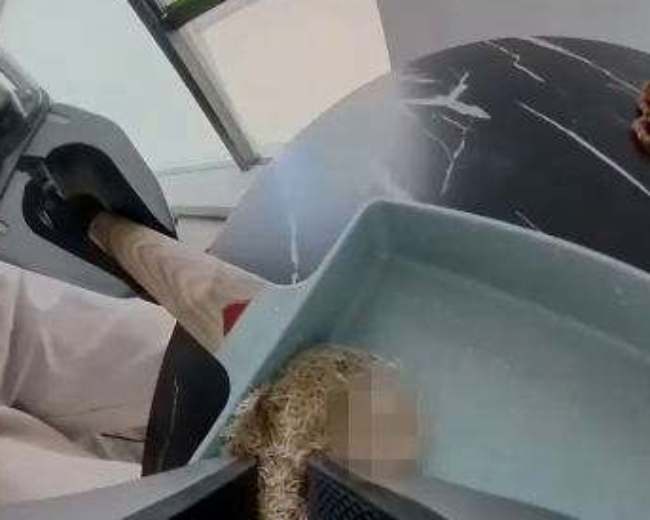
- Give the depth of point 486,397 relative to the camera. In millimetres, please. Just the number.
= 103
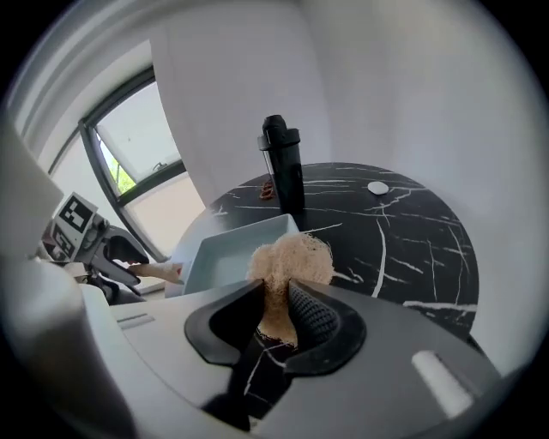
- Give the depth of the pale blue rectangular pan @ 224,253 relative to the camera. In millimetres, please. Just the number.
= 257
